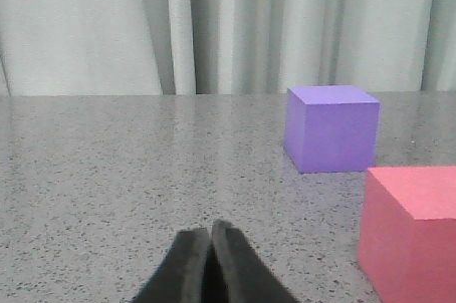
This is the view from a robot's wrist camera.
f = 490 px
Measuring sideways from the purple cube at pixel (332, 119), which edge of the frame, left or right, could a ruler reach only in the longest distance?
Left
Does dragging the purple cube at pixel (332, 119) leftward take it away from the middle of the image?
No
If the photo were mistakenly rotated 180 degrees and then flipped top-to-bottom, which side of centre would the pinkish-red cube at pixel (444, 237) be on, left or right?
Left
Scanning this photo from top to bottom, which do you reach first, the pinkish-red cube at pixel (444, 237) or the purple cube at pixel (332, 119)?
The purple cube
